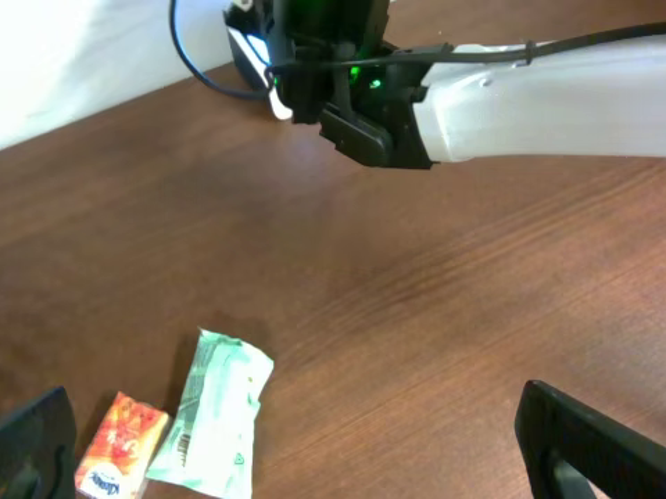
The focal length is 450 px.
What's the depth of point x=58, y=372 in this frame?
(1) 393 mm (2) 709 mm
1

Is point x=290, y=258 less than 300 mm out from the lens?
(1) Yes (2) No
2

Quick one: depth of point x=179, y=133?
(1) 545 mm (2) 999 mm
1

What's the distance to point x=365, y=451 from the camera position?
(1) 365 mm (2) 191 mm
1

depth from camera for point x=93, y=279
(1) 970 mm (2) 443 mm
2

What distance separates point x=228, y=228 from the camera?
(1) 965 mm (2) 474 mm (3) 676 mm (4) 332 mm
2

